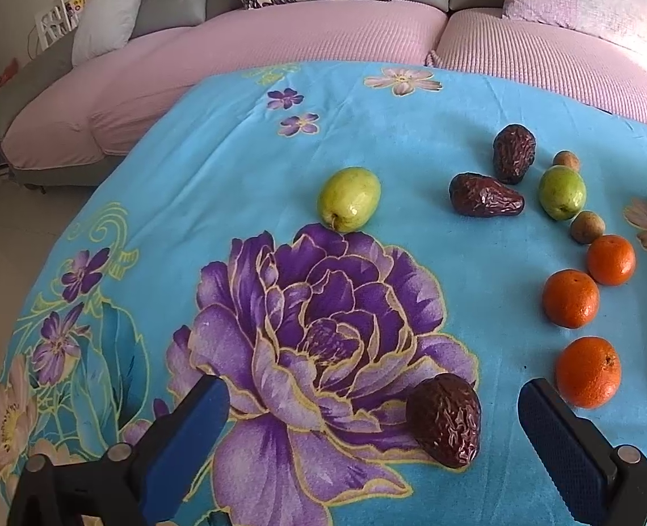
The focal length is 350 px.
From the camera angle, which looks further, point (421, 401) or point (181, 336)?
point (181, 336)

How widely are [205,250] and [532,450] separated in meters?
0.238

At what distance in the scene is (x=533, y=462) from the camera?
0.129m

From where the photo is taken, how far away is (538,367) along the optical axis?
0.519 feet

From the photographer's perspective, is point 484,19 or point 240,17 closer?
point 484,19

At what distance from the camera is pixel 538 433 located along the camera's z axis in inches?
3.28

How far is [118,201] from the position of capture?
0.289 m

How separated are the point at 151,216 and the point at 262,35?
1.594ft

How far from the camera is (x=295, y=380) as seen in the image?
6.99 inches

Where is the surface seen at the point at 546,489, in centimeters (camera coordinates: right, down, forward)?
(10.6, 11.2, 11.8)

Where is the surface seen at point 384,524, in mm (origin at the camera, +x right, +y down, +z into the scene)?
(24, 121, 127)

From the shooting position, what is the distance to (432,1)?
0.724 metres

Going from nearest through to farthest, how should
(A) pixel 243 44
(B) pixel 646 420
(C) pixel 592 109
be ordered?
(B) pixel 646 420 < (C) pixel 592 109 < (A) pixel 243 44

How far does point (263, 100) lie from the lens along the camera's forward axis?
14.21 inches

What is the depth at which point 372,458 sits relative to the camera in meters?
0.148

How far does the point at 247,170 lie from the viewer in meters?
0.289

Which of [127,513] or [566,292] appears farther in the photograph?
[566,292]

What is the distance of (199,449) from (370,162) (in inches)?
9.64

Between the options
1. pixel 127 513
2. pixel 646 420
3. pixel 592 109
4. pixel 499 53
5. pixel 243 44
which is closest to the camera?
pixel 127 513

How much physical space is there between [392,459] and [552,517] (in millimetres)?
90

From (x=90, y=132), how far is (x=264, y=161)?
709mm

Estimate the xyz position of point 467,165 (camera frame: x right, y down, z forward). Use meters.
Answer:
(0.117, -0.082, 0.262)

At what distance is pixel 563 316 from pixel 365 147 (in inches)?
8.18
